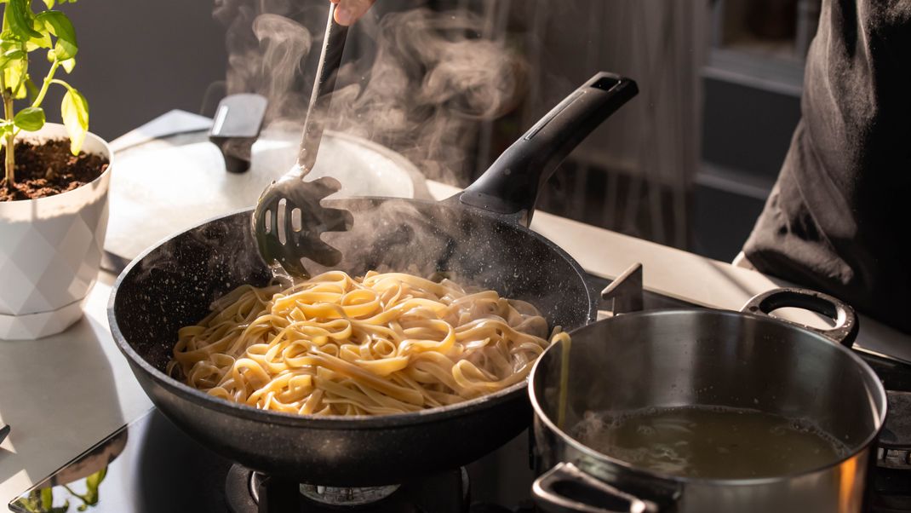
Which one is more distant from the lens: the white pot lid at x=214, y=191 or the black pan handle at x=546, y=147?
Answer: the white pot lid
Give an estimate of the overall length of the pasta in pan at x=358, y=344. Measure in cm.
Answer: 22.1cm
